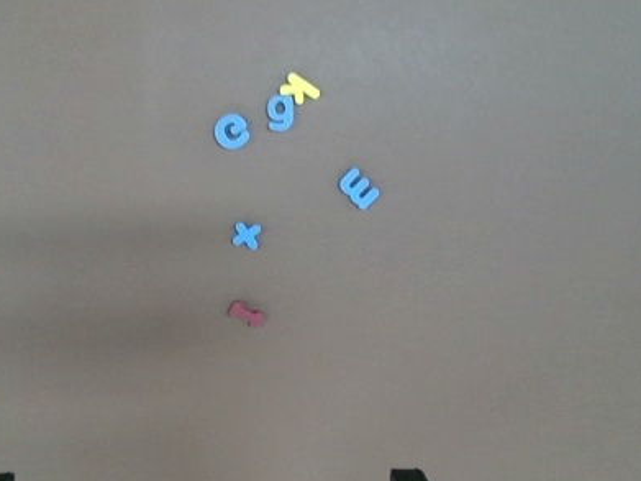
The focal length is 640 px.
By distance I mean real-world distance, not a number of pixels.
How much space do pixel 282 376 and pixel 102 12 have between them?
1.284ft

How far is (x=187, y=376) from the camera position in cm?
63.6

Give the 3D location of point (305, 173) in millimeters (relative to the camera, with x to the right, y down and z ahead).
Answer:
(-16, -64, 609)

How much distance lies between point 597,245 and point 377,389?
10.12 inches

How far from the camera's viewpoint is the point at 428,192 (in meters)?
0.625

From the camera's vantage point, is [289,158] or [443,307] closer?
[289,158]

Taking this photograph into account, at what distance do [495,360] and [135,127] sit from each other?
42.6 cm

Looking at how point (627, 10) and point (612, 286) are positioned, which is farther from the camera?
point (612, 286)

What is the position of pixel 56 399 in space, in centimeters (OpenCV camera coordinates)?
(-27.3, 16.5, 62.6)

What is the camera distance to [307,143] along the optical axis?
0.604 meters

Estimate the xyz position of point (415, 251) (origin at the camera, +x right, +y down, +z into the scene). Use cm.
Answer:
(9.1, 1.1, 63.5)

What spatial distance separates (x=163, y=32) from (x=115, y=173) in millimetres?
138

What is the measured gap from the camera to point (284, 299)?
2.068 feet

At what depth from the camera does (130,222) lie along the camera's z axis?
60.0cm

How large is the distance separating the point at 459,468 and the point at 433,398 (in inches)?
3.40

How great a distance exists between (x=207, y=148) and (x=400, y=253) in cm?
21.3

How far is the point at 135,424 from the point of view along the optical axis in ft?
2.099

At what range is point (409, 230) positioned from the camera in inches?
24.80

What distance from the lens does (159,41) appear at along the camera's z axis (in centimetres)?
57.3

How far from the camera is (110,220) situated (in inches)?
23.55
